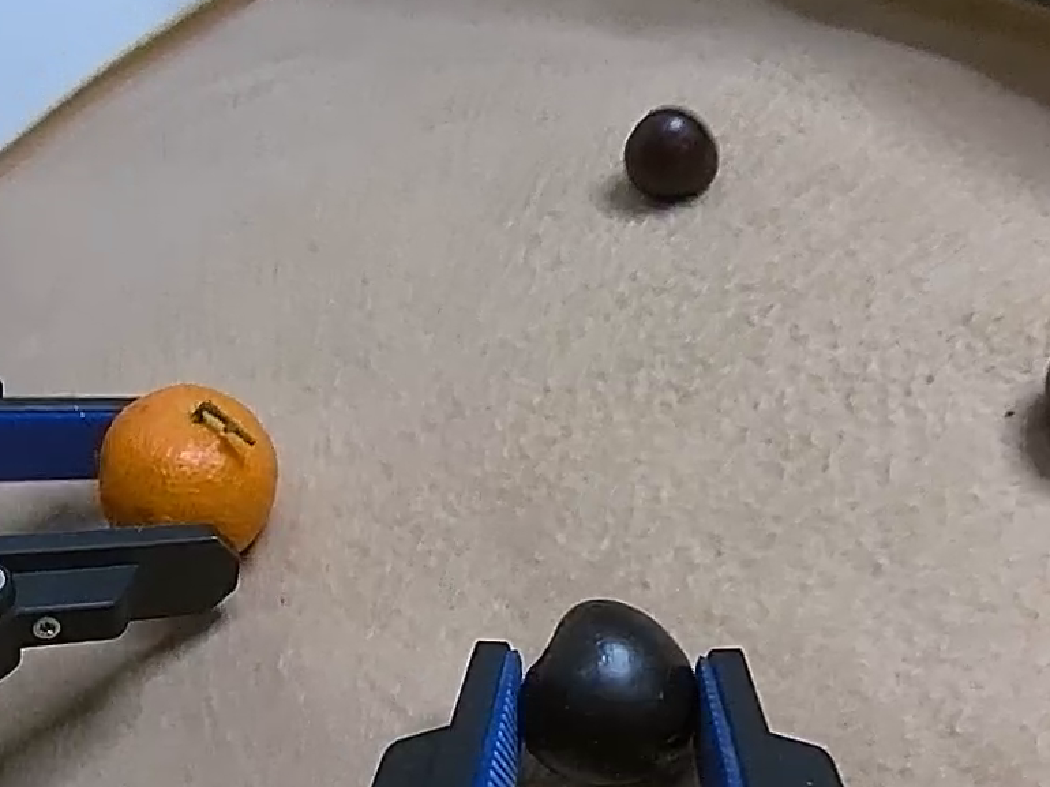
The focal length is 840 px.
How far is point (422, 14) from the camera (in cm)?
28.3
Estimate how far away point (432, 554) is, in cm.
15.6
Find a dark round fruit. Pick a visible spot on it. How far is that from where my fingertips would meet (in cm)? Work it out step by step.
Where the fingertips would meet: pixel (603, 692), depth ≈ 12.9 cm
Dark round fruit: pixel (610, 690), depth ≈ 11.2 cm
Ahead = object depth − fingertip depth = 11.2 − 12.9 = -1.7 cm
Right of the fingertips ≈ 0.1 cm
Down from the fingertips ≈ -0.5 cm
Straight-line distance = √(ahead² + right² + down²) = √((-1.7)² + 0.1² + (-0.5)²) = 1.8 cm
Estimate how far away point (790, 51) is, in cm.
22.9
